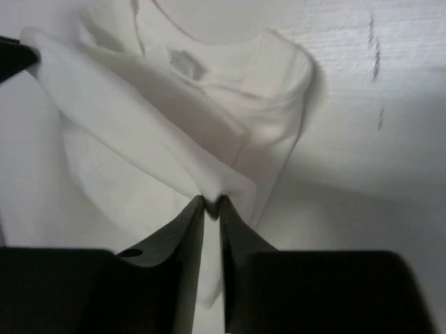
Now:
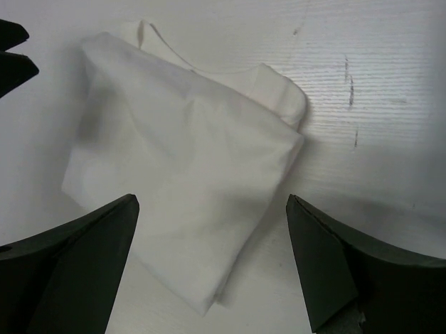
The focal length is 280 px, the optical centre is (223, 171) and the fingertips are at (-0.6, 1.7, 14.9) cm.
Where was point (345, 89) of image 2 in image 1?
[368, 56]
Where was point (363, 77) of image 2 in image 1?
[392, 40]
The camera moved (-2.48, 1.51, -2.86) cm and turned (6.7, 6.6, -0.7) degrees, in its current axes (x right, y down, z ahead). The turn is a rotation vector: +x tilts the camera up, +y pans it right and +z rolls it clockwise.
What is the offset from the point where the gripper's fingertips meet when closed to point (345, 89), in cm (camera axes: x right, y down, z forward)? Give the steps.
Match in image 1: (368, 56)
Lens distortion: small
With the camera's turn undone = (368, 56) rotated by (-6.7, -6.6, 0.7) degrees = (326, 99)
Disparity in x = 326 - 345 = -19 px
Pixels from centre = 326 - 223 = 103 px
Depth = (focal length * move right - pixels from centre * move ahead) / disparity = (280 * (-2.48) - 103 * (-2.86)) / (-19) = (-694.4 - (-294.58)) / (-19) = -399.82 / (-19) = 21.0 cm
Right of the camera = (x - centre x) * depth / focal length = (345 - 223) * 21.0 / 280 = 9.2 cm
Down from the camera = (y - centre y) * depth / focal length = (89 - 171) * 21.0 / 280 = -6.2 cm
Offset = (right, down, depth) - fingertips = (9.2, -6.2, 21.0) - (-0.6, 1.7, 14.9) = (9.8, -7.9, 6.1) cm
Would closing now pinch that exact spot? no
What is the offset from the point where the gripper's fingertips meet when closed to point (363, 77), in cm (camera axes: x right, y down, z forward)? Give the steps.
Match in image 1: (392, 40)
Lens distortion: small
With the camera's turn undone = (392, 40) rotated by (-6.7, -6.6, 0.7) degrees = (346, 86)
Disparity in x = 346 - 363 = -17 px
Pixels from centre = 346 - 223 = 123 px
Depth = (focal length * move right - pixels from centre * move ahead) / disparity = (280 * (-2.48) - 123 * (-2.86)) / (-17) = (-694.4 - (-351.78)) / (-17) = -342.62 / (-17) = 20.2 cm
Right of the camera ≈ 10.3 cm
Down from the camera ≈ -6.8 cm
Offset = (right, down, depth) - fingertips = (10.3, -6.8, 20.2) - (-0.6, 1.7, 14.9) = (10.9, -8.5, 5.3) cm
Would closing now pinch that exact spot? no
